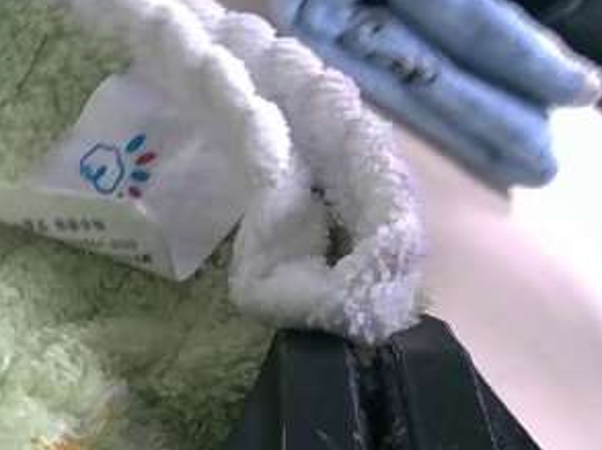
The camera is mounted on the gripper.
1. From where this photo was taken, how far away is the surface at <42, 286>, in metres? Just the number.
0.108
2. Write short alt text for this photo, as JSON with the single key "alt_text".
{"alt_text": "Close-up of a black gripper at the fluffy white edging of a green cloth with a white tag, with folded blue fabric behind."}
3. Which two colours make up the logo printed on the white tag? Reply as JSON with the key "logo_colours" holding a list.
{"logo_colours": ["blue", "red"]}
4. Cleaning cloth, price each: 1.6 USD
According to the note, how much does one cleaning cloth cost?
1.6 USD
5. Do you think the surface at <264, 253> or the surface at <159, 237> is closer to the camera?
surface at <264, 253>
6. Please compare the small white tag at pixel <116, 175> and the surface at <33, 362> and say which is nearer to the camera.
surface at <33, 362>
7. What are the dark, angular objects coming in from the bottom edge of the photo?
They are the jaws of a gripper.
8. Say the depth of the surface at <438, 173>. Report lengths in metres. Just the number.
0.372
